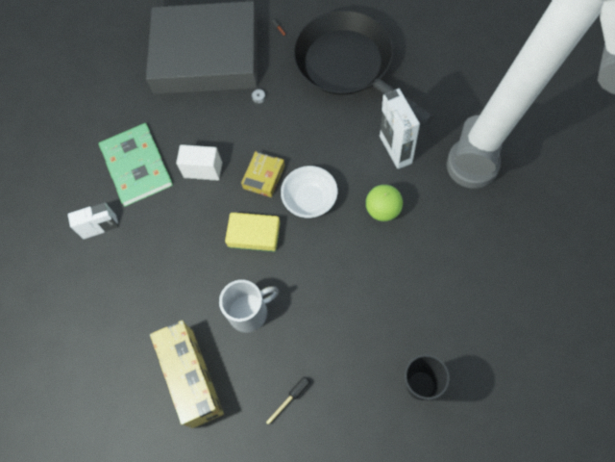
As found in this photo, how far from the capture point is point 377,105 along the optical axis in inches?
61.08

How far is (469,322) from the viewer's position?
1.345 m

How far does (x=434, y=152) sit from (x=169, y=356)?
0.741 meters

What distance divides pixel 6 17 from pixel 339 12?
886 mm

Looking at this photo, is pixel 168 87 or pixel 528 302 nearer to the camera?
pixel 528 302

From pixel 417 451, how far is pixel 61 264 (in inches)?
33.95

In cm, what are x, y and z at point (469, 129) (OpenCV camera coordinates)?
(34.2, -21.4, 137.2)

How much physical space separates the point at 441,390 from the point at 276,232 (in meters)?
0.476

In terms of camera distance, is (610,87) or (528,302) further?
(528,302)

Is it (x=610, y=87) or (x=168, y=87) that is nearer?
(x=610, y=87)

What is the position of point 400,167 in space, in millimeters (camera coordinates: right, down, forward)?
(212, -144, 1485)

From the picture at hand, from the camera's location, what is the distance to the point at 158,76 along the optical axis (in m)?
1.542

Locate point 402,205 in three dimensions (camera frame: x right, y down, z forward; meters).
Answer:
(0.205, -0.055, 1.407)

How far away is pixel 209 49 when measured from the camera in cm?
156.3

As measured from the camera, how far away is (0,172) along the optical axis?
1545 millimetres

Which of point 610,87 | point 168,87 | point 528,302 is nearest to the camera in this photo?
point 610,87

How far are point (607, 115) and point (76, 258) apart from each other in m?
1.256

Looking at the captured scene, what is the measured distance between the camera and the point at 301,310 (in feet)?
4.515

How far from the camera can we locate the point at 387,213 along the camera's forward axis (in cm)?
138.6

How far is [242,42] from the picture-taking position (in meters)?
1.564

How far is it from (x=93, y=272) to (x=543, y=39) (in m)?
1.019

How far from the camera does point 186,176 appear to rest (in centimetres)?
150.4

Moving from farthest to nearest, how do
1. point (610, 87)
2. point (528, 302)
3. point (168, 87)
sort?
point (168, 87) > point (528, 302) > point (610, 87)
